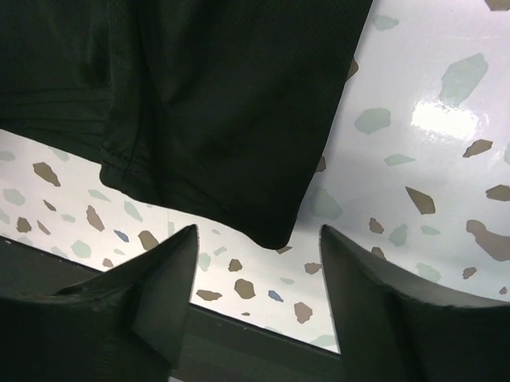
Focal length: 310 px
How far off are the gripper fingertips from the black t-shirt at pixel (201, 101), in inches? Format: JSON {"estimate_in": 2.6}
